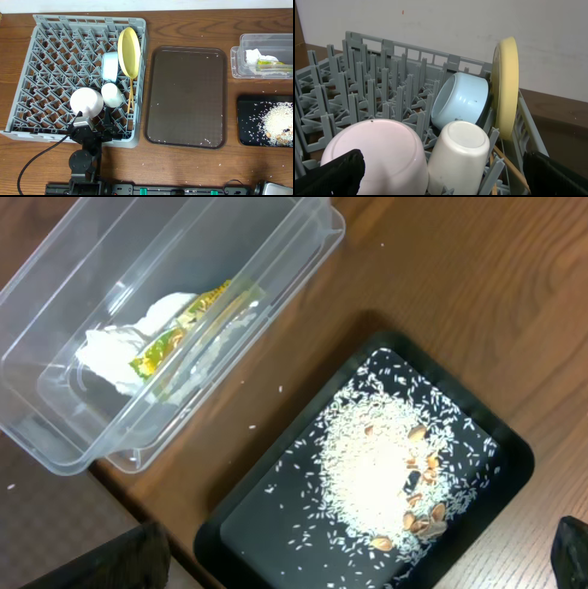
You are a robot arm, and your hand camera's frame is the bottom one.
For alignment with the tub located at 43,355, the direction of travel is left.
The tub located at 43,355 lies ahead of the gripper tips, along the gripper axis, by 10.4 in.
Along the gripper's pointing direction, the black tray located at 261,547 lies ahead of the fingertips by 8.6 in.
